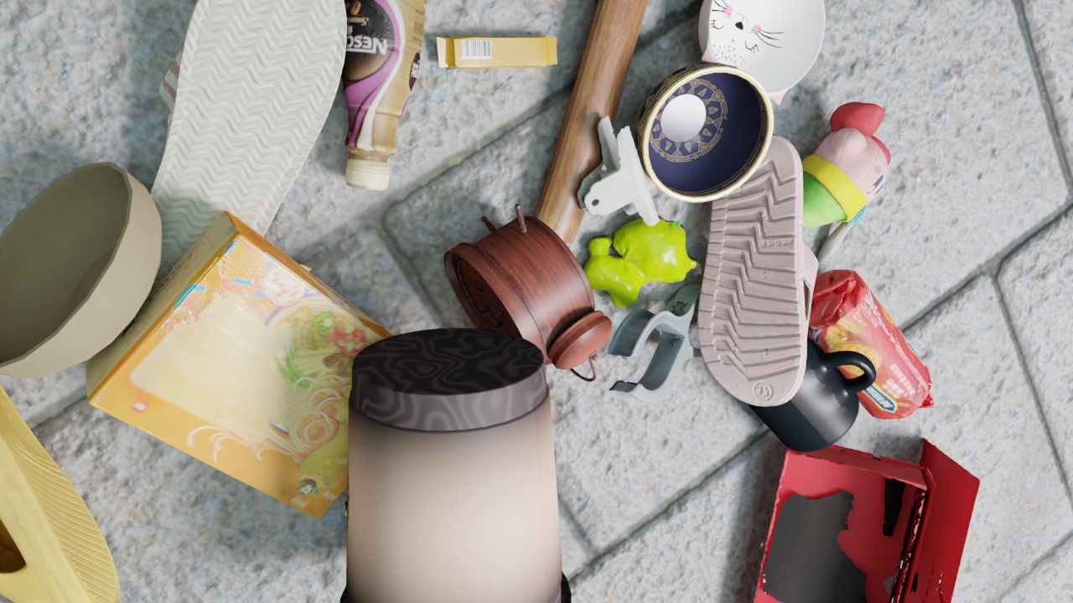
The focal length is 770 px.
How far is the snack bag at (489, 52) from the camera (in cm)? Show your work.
Edges: (437, 52), (557, 52)
Actual size ≈ 9.6 cm
Size in pixels = 557 − 437 = 120 px
Depth = focal length × actual size / size in pixels = 770 × 9.6 / 120 = 61.6 cm
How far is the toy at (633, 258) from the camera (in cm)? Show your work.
Edges: (588, 281), (686, 235)
Actual size ≈ 9.6 cm
Size in pixels = √((686 − 588)² + (281 − 235)²) = 108 px
Depth = focal length × actual size / size in pixels = 770 × 9.6 / 108 = 68.4 cm
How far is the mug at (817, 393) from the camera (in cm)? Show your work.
Edges: (861, 353), (782, 443)
Actual size ≈ 11.2 cm
Size in pixels = √((861 − 782)² + (443 − 353)²) = 120 px
Depth = focal length × actual size / size in pixels = 770 × 11.2 / 120 = 71.9 cm
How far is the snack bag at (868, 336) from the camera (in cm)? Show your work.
Edges: (815, 280), (913, 412)
Actual size ≈ 16.2 cm
Size in pixels = √((913 − 815)² + (412 − 280)²) = 164 px
Depth = focal length × actual size / size in pixels = 770 × 16.2 / 164 = 76.1 cm
